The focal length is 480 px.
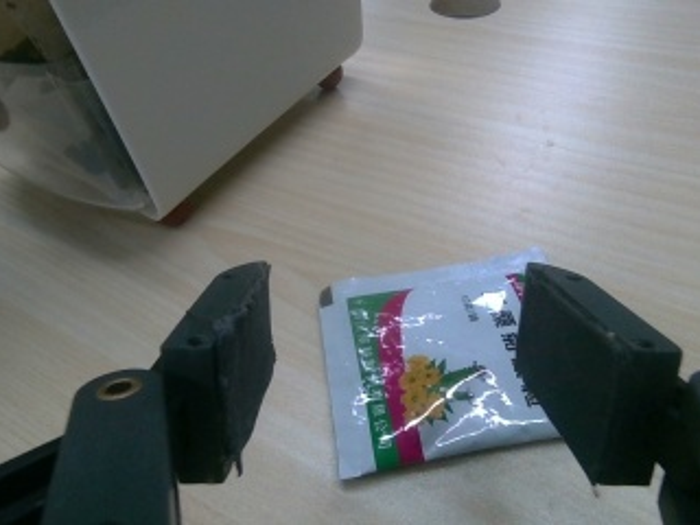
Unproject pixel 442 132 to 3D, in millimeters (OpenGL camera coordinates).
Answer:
(46, 64, -235)

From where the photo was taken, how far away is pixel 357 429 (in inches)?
5.40

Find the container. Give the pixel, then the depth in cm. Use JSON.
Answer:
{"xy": [217, 75], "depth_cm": 18.0}

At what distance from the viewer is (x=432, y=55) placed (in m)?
0.29

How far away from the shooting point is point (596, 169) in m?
0.21

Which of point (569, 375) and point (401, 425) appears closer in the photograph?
point (569, 375)

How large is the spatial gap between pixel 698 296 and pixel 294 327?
140 mm

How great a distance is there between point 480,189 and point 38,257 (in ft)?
0.63

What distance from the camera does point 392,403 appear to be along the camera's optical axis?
13.9 cm

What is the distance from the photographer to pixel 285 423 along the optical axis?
5.70 inches

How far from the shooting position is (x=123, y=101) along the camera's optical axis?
0.493 ft

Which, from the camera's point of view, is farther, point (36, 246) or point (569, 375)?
point (36, 246)

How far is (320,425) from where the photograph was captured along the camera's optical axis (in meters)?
0.14

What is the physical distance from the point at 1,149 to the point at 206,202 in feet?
0.26

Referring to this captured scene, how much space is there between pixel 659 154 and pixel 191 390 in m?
0.23

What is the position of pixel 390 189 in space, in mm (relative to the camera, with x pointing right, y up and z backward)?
(18, 32, -210)

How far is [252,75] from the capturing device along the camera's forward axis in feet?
0.65

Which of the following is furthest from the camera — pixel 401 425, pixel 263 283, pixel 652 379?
pixel 401 425
